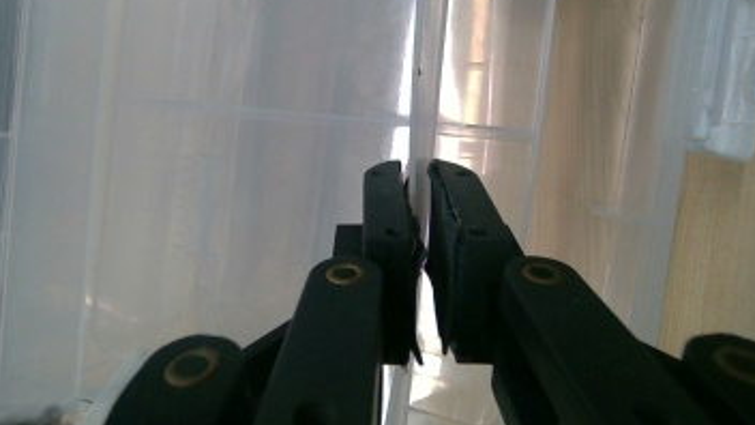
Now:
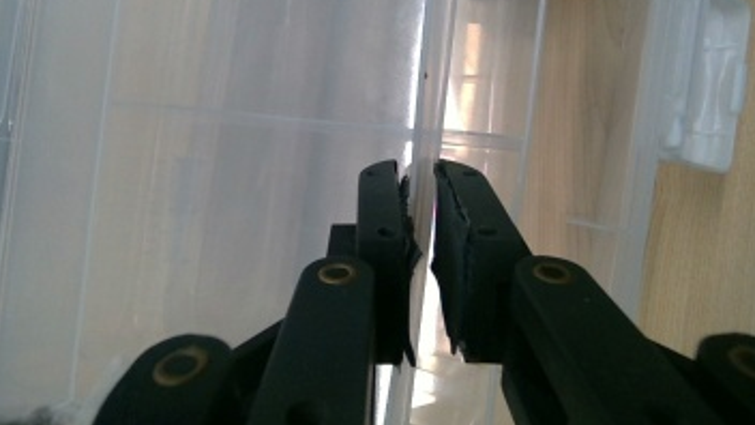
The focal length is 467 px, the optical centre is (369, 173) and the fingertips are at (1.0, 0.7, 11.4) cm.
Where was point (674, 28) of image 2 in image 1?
[702, 20]
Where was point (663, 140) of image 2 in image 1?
[690, 132]
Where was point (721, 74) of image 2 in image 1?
[746, 62]
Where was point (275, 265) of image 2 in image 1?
[293, 258]
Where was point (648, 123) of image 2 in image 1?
[675, 115]
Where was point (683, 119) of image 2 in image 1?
[710, 111]
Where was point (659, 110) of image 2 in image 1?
[686, 102]
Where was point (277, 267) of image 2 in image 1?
[295, 260]
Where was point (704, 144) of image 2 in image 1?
[728, 134]
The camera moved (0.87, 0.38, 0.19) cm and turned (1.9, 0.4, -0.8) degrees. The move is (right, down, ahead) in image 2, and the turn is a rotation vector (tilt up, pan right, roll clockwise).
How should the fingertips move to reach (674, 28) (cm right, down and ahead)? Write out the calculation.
Match in image 1: (702, 20)
Lens distortion: small
With the camera's turn undone = (702, 20) rotated by (-1.9, -0.4, 0.8) degrees = (696, 42)
Shift in x = 696 - 674 = 22 px
Pixels from centre = 696 - 369 = 327 px
Depth = (focal length * move right - pixels from centre * move ahead) / shift = (467 * 0.87 - 327 * 0.19) / 22 = (406.29 - 62.13) / 22 = 344.16 / 22 = 15.6 cm
Right of the camera = (x - centre x) * depth / focal length = (674 - 369) * 15.6 / 467 = 10.2 cm
Down from the camera = (y - centre y) * depth / focal length = (28 - 173) * 15.6 / 467 = -4.8 cm
From the fingertips = (right, down, depth) - fingertips = (10.2, -4.8, 15.6) - (1.0, 0.7, 11.4) = (9.2, -5.5, 4.2) cm
Between the fingers? no
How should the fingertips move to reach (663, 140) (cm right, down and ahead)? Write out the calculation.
Match in image 1: (690, 132)
Lens distortion: small
With the camera's turn undone = (690, 132) rotated by (-1.9, -0.4, 0.8) degrees = (685, 152)
Shift in x = 685 - 663 = 22 px
Pixels from centre = 685 - 369 = 316 px
Depth = (focal length * move right - pixels from centre * move ahead) / shift = (467 * 0.87 - 316 * 0.19) / 22 = (406.29 - 60.04) / 22 = 346.25 / 22 = 15.7 cm
Right of the camera = (x - centre x) * depth / focal length = (663 - 369) * 15.7 / 467 = 9.9 cm
Down from the camera = (y - centre y) * depth / focal length = (140 - 173) * 15.7 / 467 = -1.1 cm
From the fingertips = (right, down, depth) - fingertips = (9.9, -1.1, 15.7) - (1.0, 0.7, 11.4) = (8.9, -1.8, 4.3) cm
Between the fingers? no
